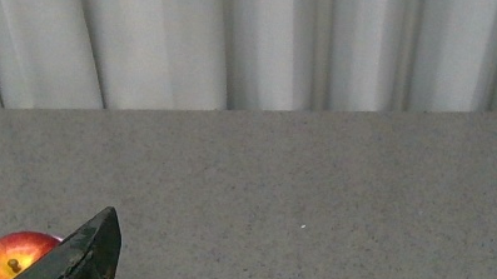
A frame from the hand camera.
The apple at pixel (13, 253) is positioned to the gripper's left.
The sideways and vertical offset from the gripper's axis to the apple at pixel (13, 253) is 0.187 m to the left and 0.186 m down.
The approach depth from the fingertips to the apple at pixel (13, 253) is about 0.167 m.
